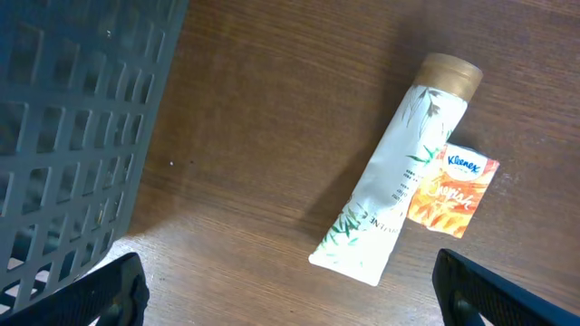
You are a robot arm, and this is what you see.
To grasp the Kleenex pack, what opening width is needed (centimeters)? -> 4.8 cm
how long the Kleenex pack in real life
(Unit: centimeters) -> 7.7 cm
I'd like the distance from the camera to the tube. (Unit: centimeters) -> 25.2 cm
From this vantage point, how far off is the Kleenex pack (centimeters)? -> 25.5 cm
